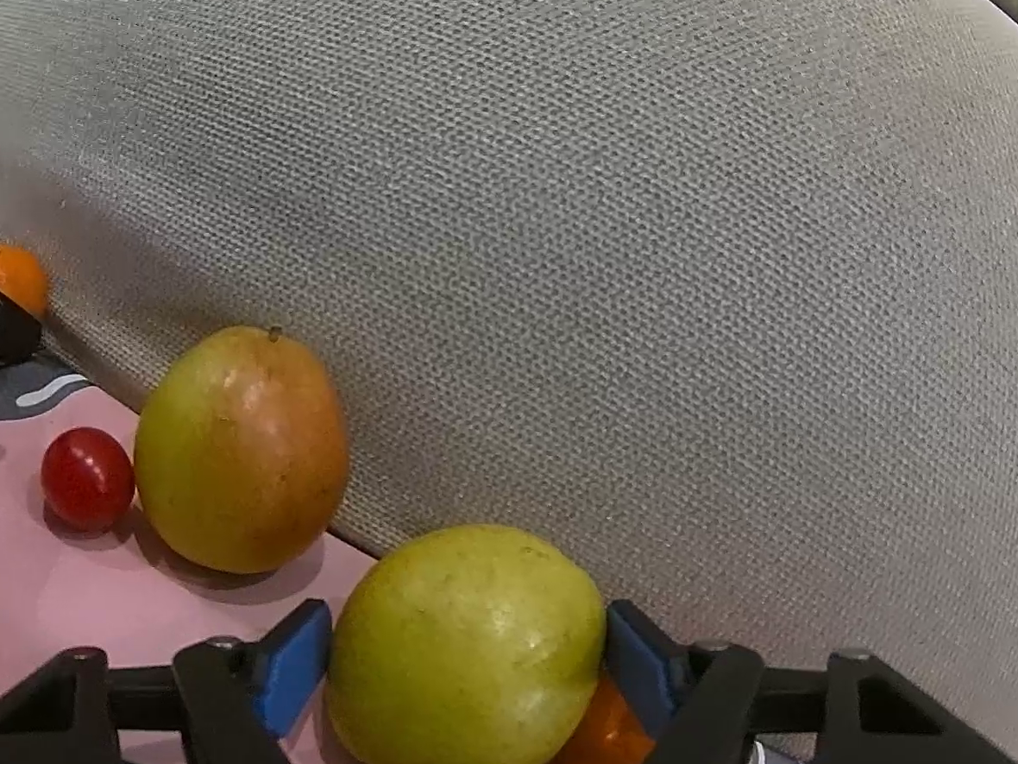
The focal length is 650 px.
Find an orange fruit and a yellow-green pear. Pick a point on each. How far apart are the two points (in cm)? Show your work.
Orange fruit: at (600, 741), depth ~ 14.6 cm
Yellow-green pear: at (467, 655), depth ~ 11.2 cm
Difference across the image ~ 4.6 cm
Depth difference = 14.6 - 11.2 = 3.4 cm
Straight-line distance = sqrt(difference across the image**2 + depth difference**2) = sqrt(4.6**2 + 3.4**2) = 5.7 cm
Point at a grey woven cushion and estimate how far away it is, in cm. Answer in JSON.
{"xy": [652, 224], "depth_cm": 14.8}
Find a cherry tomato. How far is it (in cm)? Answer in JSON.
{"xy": [87, 478], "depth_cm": 14.8}
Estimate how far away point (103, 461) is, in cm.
15.2
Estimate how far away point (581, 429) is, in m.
0.166
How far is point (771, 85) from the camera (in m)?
0.132
